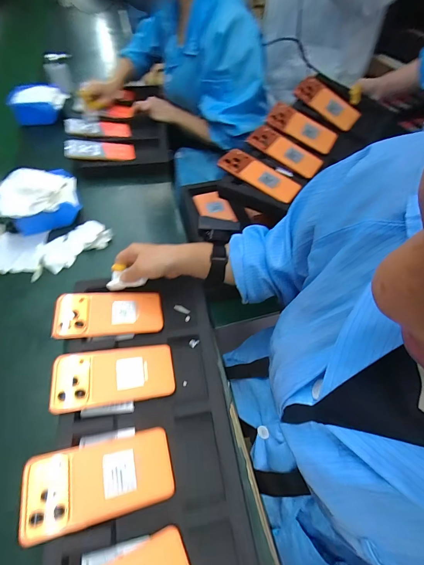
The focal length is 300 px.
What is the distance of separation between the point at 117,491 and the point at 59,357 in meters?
0.189

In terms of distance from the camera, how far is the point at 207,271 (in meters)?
0.481

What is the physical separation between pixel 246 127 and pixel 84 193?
445 millimetres

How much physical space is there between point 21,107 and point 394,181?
99.5cm

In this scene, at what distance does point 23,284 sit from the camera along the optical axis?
557 millimetres

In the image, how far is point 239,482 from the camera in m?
0.357

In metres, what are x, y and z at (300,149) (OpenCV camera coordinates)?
(0.197, -0.294, 0.667)

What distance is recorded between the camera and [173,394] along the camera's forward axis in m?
0.427

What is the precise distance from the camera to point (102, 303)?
0.495m

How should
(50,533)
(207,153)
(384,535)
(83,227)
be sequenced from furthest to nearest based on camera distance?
(207,153) > (83,227) > (50,533) > (384,535)

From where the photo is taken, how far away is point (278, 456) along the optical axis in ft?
1.394

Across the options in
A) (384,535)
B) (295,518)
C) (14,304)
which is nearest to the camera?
(384,535)

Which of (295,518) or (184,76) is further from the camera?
(184,76)

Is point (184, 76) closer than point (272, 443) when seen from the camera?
No

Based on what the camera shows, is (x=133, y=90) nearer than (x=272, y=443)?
No

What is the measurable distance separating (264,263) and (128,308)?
0.766 ft

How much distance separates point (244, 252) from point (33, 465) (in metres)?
0.378

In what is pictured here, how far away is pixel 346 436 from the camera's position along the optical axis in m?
0.242

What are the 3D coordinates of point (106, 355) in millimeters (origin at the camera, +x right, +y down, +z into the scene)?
(-155, 107, 442)

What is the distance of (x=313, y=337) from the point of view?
0.294m

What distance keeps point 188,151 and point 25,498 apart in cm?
95.5

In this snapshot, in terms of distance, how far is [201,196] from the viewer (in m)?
0.774

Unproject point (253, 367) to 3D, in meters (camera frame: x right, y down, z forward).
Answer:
(0.075, 0.155, 0.551)
